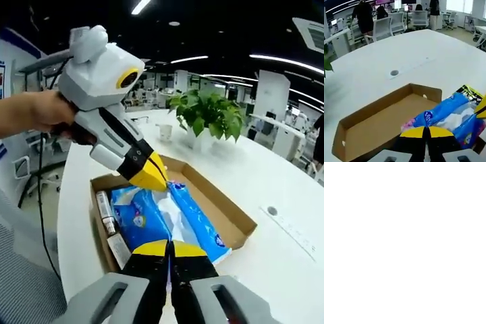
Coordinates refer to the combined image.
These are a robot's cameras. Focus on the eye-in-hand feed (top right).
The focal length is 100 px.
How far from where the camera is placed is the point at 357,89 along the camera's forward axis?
441 mm

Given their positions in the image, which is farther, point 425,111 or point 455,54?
point 455,54

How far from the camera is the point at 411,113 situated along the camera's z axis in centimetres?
24.7

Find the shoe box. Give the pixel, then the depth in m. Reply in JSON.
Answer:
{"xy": [374, 123], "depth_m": 0.270}

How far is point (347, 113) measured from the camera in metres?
0.347

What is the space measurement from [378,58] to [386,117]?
17.87 inches

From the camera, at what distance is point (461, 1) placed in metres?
3.175

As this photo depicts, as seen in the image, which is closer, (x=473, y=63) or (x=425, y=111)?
(x=425, y=111)

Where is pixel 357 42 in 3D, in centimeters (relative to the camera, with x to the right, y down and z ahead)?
(-145.7, -111.3, 257.5)

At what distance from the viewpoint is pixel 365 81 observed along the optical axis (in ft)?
1.565

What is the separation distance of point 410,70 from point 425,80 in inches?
4.01

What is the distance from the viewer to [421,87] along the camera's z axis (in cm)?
29.8

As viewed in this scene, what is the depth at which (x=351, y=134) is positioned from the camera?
9.84 inches

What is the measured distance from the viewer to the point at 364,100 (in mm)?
387

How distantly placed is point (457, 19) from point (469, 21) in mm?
690

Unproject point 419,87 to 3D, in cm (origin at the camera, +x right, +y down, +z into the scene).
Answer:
(4.6, 1.9, 31.0)

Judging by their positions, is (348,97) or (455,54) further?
(455,54)

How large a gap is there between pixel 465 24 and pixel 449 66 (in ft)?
15.606
